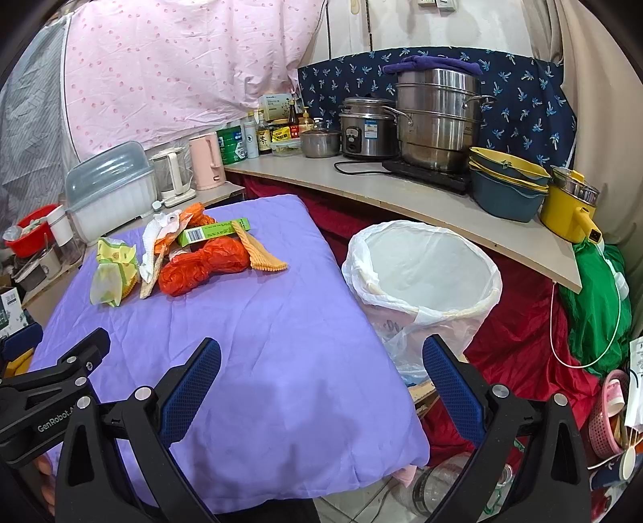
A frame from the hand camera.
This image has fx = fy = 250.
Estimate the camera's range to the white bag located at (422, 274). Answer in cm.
51 cm.
